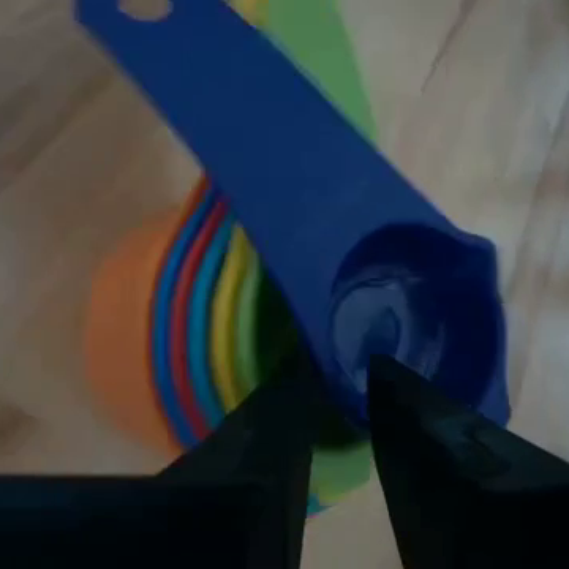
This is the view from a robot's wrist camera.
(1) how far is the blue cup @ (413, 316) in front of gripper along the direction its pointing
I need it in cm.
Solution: 1.3
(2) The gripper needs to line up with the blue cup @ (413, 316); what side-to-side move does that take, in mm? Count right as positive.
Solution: +17
